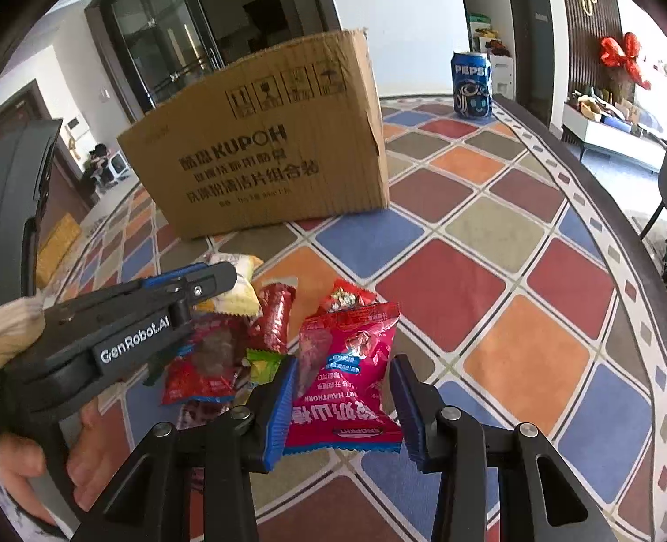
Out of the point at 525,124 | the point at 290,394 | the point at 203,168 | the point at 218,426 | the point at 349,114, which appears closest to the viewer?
the point at 218,426

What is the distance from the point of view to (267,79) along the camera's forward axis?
14.0 centimetres

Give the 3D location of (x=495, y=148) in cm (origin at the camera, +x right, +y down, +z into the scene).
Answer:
(19.4, -15.4, 26.5)

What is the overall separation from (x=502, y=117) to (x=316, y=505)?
517 mm

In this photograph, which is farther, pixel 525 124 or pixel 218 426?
pixel 525 124

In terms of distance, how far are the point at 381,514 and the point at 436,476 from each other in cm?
3.3

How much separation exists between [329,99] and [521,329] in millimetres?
186

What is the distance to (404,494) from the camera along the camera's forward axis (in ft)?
0.31

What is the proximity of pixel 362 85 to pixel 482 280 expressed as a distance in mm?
149

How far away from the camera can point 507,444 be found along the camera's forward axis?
0.06 meters

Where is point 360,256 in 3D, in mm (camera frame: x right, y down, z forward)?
(20, -11, 202)

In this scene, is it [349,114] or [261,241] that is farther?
[261,241]

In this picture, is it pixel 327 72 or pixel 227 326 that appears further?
pixel 227 326

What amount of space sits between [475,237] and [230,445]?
0.20 m

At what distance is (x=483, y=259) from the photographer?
17.2 cm

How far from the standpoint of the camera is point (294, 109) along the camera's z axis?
0.16 meters

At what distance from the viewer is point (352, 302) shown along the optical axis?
0.16m

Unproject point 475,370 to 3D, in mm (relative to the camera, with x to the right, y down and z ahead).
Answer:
(77, 53, 126)

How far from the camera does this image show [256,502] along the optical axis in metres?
0.10

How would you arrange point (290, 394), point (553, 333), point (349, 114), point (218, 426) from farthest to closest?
1. point (349, 114)
2. point (553, 333)
3. point (290, 394)
4. point (218, 426)

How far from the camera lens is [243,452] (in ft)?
0.20

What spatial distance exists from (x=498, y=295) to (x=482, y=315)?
2.0 cm

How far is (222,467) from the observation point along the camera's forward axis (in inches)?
1.98
